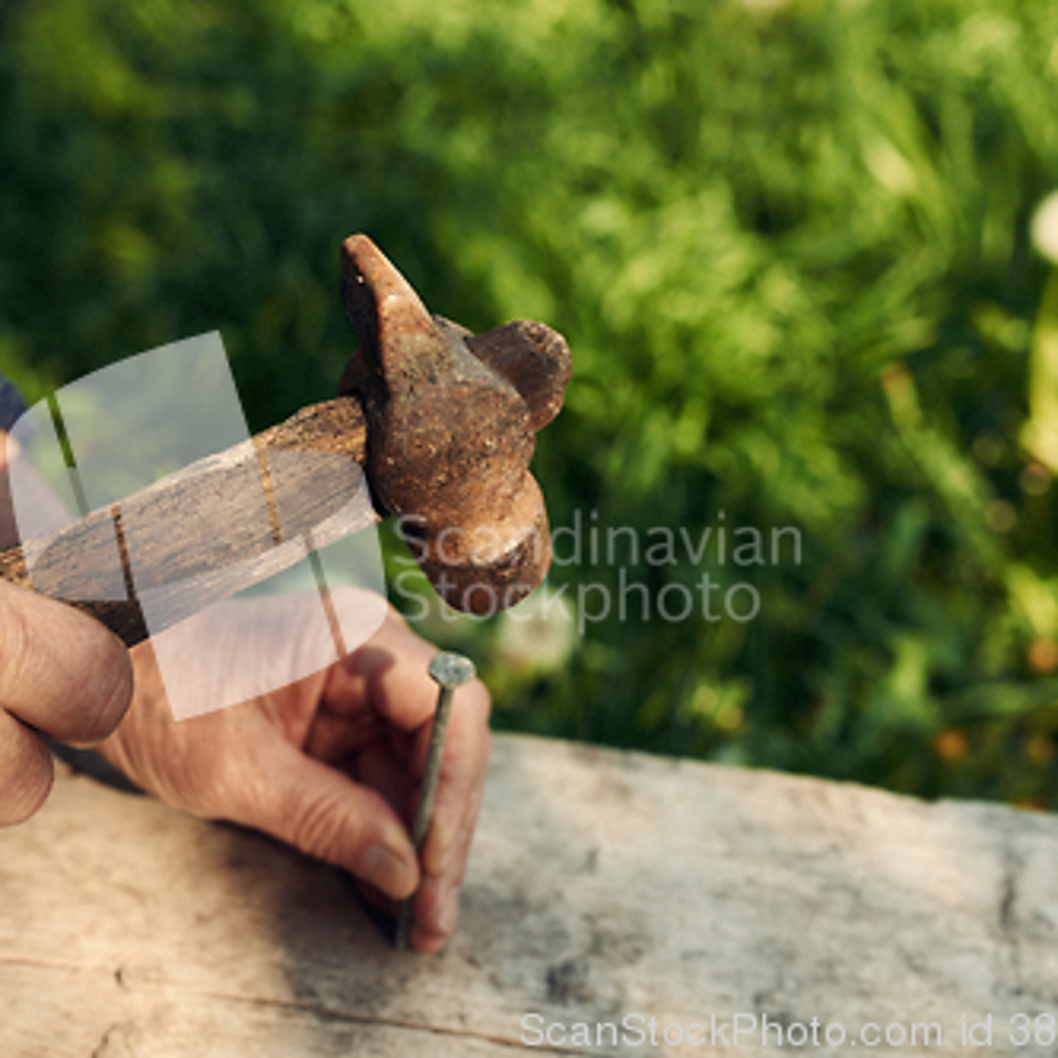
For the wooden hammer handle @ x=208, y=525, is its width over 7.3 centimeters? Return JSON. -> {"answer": false}
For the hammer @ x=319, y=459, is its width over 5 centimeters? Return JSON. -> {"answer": true}
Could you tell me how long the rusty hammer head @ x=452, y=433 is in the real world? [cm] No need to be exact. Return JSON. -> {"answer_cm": 11}
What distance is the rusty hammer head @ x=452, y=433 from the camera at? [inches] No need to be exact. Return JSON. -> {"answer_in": 16}
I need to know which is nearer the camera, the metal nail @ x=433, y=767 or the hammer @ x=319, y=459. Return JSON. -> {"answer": "hammer"}
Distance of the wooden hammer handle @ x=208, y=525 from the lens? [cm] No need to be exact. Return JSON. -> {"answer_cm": 41}
